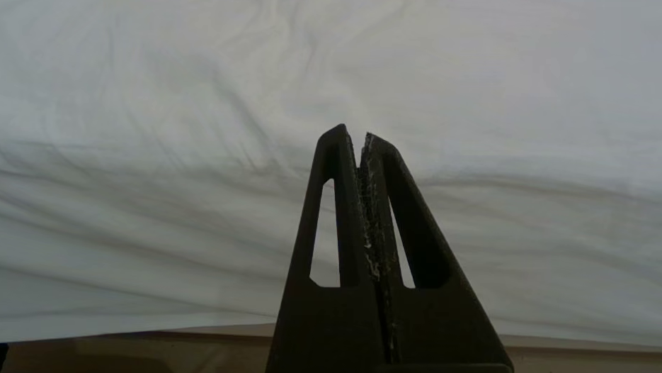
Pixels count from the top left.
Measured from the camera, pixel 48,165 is 12.2 inches away.
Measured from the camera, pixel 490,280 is 15.1 inches away.
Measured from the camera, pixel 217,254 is 14.5 inches away.
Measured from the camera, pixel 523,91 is 12.8 inches away.
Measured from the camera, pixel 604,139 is 12.6 inches away.
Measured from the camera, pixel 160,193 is 12.6 inches away.
